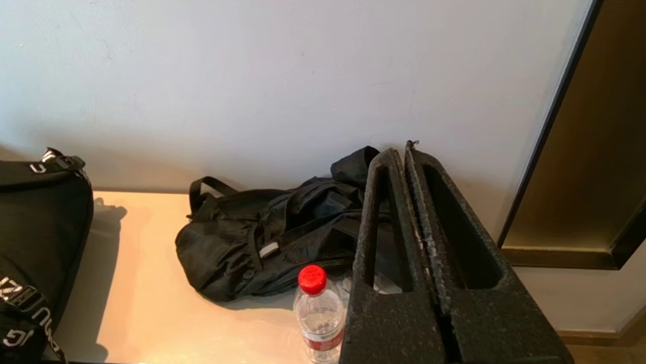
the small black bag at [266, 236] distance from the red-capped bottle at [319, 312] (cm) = 21.4
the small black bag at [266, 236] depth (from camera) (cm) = 70.2
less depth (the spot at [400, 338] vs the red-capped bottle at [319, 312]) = spot at [400, 338]
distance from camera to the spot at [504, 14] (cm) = 55.6
